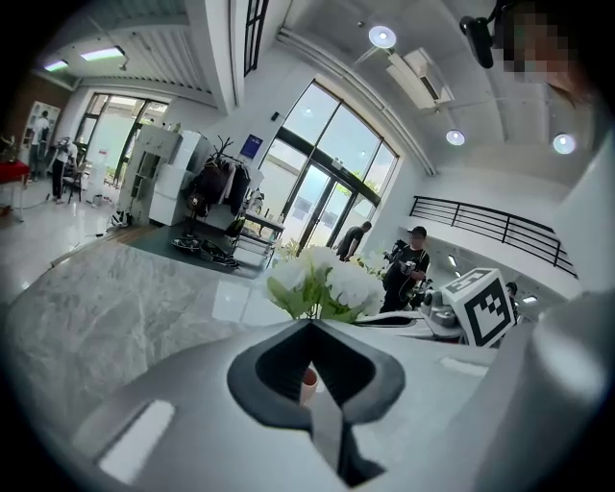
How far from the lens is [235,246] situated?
2.413 m

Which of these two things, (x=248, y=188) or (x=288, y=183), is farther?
(x=288, y=183)

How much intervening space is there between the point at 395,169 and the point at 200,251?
17.531 feet

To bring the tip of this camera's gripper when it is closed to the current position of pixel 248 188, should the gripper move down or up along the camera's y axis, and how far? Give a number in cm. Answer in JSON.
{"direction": "up", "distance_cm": 122.2}

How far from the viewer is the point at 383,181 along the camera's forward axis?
402.0 cm

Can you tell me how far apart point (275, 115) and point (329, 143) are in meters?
1.449

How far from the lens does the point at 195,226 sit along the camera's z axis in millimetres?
2358

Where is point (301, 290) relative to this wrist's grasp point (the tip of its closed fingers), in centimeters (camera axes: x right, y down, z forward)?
(-1.5, -1.3, 2.4)

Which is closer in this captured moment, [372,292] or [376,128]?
[372,292]

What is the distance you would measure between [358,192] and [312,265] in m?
4.271

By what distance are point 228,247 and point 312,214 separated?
2158mm

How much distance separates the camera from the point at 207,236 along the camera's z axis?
2265 millimetres

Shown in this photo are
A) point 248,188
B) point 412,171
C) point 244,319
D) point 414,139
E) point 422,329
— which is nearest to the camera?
point 422,329

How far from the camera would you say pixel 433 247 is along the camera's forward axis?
14.127 feet

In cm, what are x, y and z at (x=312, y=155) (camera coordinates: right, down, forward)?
(9.0, -221.3, 310.8)

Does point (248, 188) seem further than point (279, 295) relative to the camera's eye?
Yes

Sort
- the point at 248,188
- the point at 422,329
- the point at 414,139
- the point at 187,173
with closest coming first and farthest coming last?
the point at 422,329 < the point at 187,173 < the point at 248,188 < the point at 414,139

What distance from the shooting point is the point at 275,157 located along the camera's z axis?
2.882 m

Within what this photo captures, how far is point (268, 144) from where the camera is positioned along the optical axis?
2.506m

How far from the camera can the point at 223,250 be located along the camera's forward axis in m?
2.179

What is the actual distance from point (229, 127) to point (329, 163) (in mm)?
2372

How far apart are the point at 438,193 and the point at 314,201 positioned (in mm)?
4024

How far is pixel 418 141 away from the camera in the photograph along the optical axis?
3343 millimetres

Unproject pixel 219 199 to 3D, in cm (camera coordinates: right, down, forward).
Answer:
(-150.0, -82.0, 214.9)

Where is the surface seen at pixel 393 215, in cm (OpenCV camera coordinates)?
(267.2, -102.7, 416.8)

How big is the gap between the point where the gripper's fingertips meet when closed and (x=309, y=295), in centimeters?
3.0

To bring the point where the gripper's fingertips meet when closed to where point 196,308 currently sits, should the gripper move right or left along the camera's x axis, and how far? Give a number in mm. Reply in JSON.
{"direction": "left", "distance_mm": 293}
